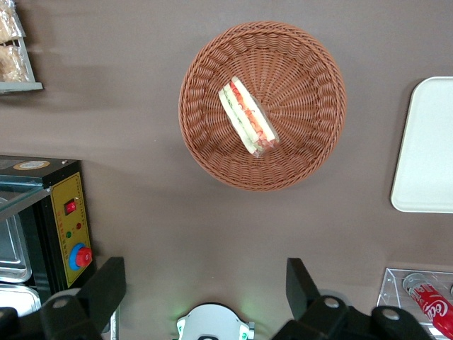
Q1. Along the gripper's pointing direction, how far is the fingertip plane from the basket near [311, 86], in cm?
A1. 36.8 cm.

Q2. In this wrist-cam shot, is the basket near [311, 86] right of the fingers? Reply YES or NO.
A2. YES.

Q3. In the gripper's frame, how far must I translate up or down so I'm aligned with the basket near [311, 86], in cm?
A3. Up: 15.4 cm.

